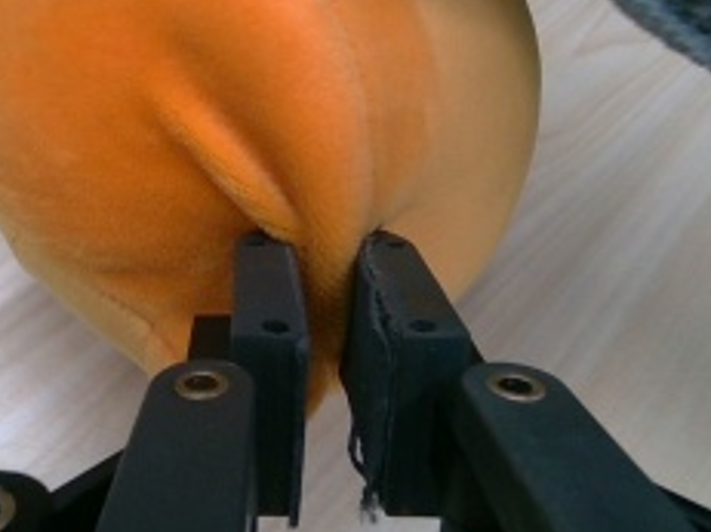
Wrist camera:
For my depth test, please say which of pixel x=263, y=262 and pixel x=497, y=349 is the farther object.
pixel x=497, y=349
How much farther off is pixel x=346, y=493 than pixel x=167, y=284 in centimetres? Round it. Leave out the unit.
6
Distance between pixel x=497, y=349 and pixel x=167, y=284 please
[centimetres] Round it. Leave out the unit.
12
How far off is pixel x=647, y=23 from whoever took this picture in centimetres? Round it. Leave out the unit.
12
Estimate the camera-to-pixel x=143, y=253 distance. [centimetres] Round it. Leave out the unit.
10
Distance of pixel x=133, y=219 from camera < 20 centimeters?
yes
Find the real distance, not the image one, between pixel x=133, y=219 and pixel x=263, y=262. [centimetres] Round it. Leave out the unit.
2
